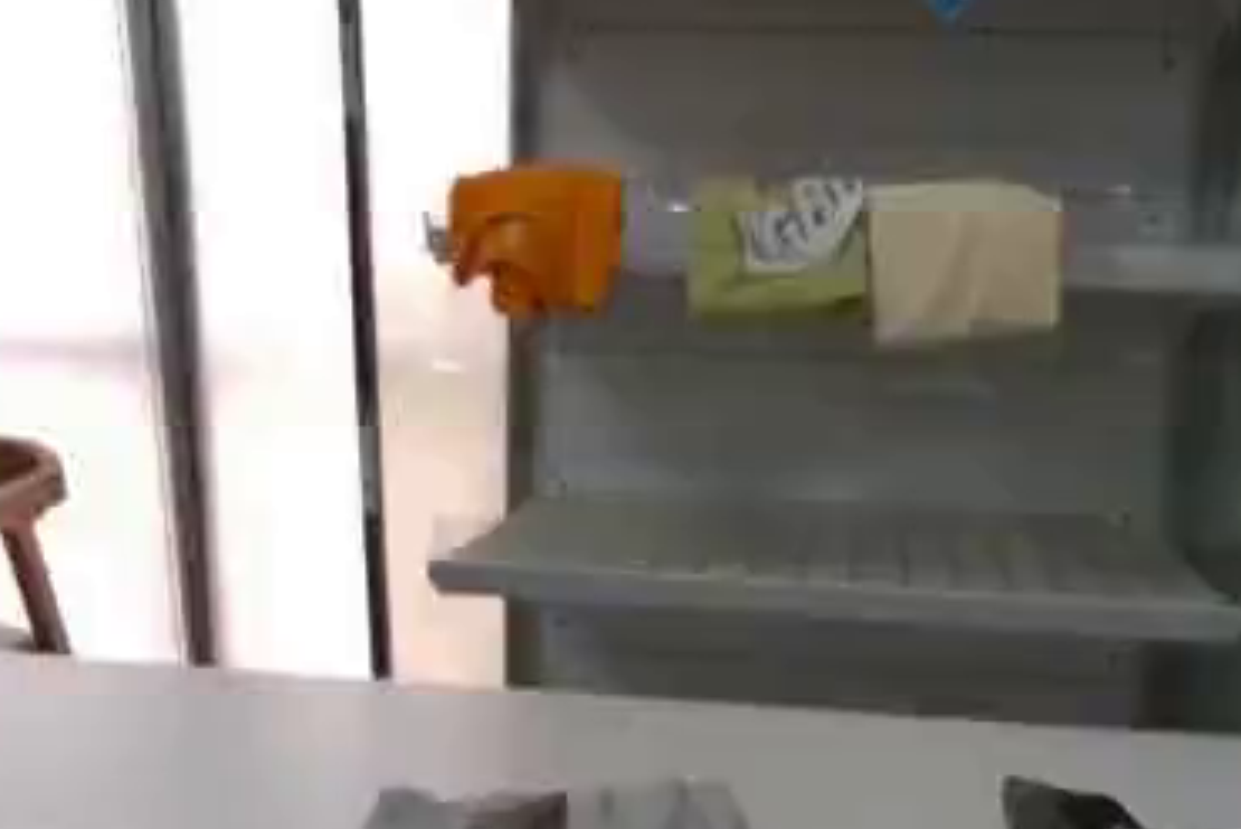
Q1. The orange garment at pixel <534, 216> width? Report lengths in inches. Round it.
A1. 7 inches.

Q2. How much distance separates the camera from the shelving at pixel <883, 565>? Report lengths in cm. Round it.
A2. 126 centimetres.

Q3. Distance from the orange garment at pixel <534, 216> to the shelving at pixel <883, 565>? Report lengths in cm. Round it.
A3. 53 centimetres.

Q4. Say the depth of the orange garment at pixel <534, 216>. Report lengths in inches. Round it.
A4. 44 inches.

